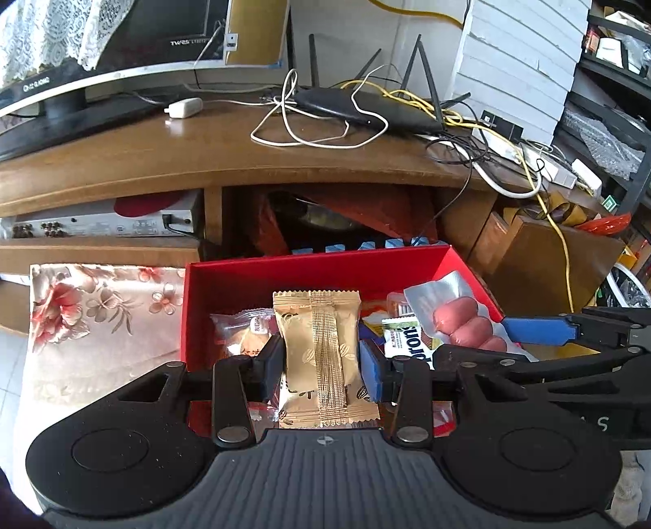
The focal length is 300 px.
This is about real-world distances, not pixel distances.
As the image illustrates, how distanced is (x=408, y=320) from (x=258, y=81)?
606 mm

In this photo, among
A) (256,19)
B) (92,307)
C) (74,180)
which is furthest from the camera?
(256,19)

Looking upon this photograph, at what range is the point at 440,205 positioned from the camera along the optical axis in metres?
0.570

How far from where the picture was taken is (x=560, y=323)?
147mm

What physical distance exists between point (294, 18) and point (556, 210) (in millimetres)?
627

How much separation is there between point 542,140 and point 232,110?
83.4cm

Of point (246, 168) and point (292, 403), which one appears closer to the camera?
point (292, 403)

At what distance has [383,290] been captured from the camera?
0.344 metres

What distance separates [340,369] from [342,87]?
20.22 inches

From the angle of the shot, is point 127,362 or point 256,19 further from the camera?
point 256,19

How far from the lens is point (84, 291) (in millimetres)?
284

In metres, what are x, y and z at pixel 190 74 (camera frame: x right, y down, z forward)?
(-0.300, -0.446, 0.521)

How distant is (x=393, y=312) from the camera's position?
0.316 m

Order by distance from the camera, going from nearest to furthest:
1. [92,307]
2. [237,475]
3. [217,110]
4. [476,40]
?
[237,475] < [92,307] < [217,110] < [476,40]

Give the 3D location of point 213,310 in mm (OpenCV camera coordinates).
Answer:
(-110, 36, 286)

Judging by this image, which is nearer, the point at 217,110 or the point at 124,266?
the point at 124,266

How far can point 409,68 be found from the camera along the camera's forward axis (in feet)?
1.562

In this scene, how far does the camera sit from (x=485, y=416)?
0.061 metres

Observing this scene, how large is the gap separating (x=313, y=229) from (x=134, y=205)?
0.861 feet

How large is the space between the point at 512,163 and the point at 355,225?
0.355m

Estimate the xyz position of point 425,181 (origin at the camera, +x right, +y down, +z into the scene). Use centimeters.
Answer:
(11.9, -11.1, 33.6)

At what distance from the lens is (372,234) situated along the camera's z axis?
1.516ft

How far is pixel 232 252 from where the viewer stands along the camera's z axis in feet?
1.262
